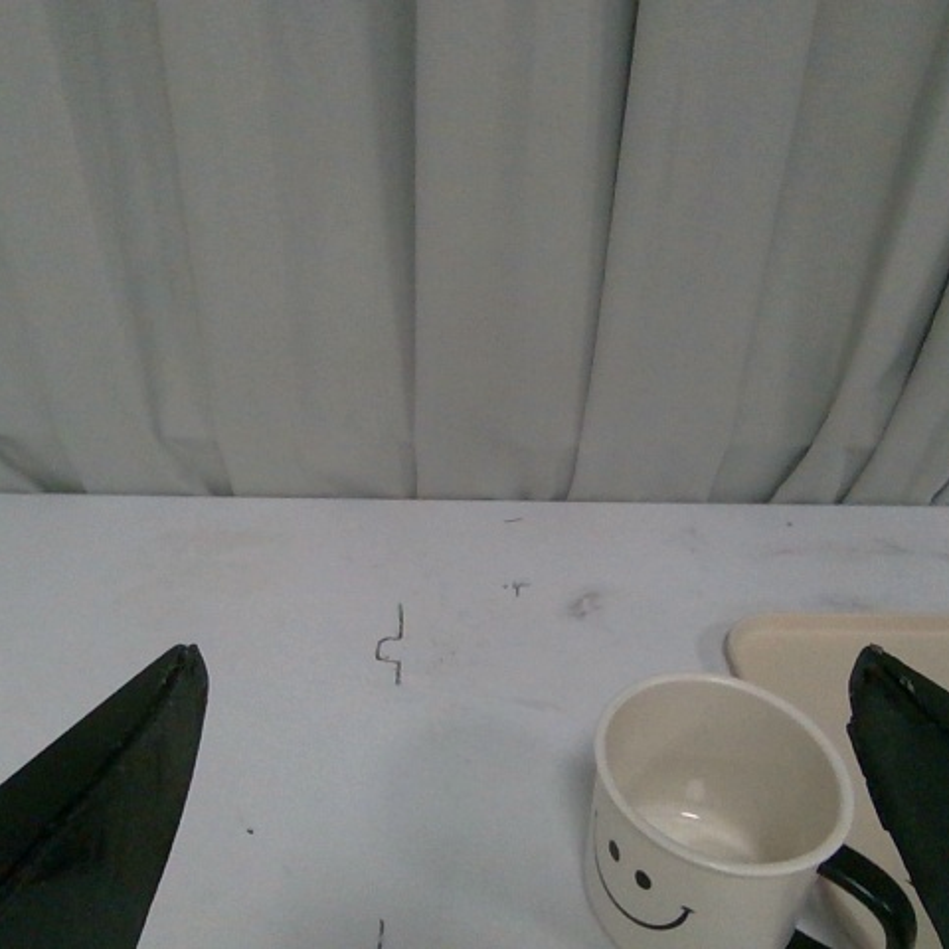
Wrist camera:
Operator: Would lining up on the mug mean heading right?
Robot: yes
Operator: What is the forward (approach-axis) distance from the jaw tips to the mug? Report lengths in m. Digits only.
Robot: 0.169
Operator: Up or down in the image to point at the mug?
Robot: down
